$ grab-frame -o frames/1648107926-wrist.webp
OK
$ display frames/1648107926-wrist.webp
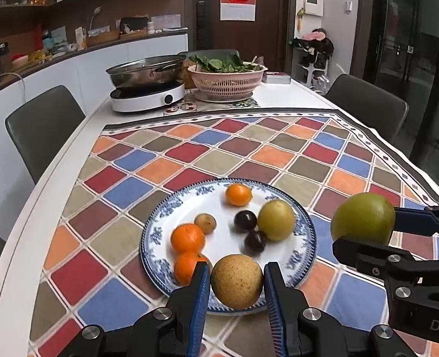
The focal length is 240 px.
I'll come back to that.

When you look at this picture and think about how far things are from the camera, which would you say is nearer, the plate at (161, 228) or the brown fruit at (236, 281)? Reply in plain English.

It's the brown fruit.

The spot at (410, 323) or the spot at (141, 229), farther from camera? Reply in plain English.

The spot at (141, 229) is further.

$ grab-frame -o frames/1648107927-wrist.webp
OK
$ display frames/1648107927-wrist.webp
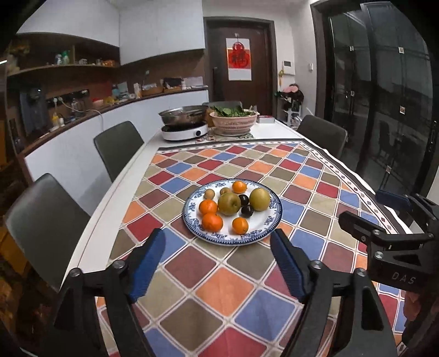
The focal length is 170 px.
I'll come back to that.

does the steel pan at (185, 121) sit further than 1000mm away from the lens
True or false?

false

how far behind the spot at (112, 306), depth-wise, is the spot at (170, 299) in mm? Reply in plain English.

About 164mm.

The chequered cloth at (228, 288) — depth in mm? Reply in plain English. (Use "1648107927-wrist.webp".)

Depth: 225mm.

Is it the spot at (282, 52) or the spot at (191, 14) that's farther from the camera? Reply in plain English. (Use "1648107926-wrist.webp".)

The spot at (282, 52) is further.

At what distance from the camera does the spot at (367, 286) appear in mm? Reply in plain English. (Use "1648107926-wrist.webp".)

Approximately 224mm.

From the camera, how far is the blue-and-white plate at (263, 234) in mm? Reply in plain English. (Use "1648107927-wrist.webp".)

That's 292mm.

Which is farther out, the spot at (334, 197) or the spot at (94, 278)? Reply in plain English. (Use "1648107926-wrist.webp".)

The farther one is the spot at (334, 197).

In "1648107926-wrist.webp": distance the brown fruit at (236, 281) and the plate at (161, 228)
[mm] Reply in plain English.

My estimate is 213mm.

